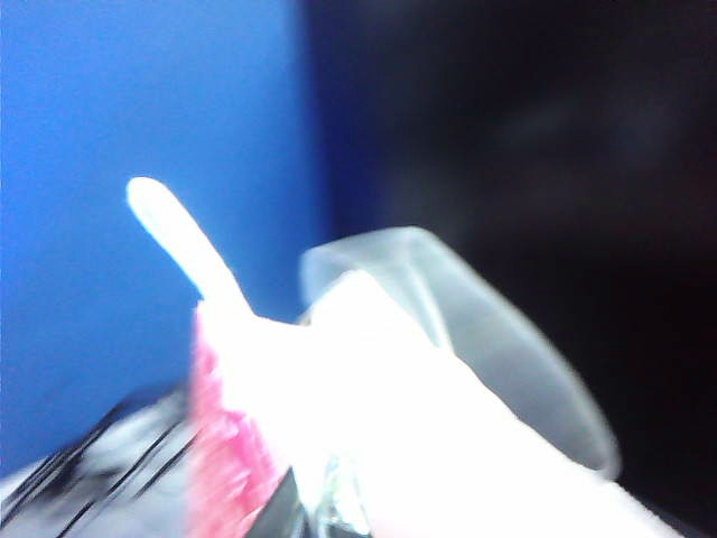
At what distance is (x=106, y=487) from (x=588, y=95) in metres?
0.530

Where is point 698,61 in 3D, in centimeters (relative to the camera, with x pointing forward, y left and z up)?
(17.1, -11.2, 6.9)

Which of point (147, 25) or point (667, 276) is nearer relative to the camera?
point (667, 276)

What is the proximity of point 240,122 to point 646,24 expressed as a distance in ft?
1.494

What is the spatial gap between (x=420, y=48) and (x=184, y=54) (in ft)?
1.130

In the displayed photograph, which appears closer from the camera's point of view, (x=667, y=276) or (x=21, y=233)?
(x=667, y=276)

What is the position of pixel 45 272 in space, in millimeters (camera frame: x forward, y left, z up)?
(495, 309, -5)

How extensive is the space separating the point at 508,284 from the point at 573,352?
4.7cm

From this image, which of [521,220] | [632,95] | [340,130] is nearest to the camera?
[632,95]

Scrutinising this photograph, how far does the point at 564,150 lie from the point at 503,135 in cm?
3.0

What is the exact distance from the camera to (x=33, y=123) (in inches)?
17.82

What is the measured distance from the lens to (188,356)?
2.001 feet

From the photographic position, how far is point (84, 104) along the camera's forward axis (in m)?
0.472

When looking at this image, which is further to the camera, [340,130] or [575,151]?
[340,130]

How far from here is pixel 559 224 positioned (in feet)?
0.768

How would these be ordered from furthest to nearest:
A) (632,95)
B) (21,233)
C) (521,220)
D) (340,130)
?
(21,233)
(340,130)
(521,220)
(632,95)

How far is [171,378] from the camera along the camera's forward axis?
1.988 ft

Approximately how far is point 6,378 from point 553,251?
0.526 metres

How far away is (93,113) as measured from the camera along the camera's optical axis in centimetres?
47.8

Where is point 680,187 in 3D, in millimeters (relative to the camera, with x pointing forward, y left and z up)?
(191, -118, 30)

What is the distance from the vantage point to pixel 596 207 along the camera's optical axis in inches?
8.59

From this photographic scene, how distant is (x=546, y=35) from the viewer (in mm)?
204

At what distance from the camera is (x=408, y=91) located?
0.267 metres
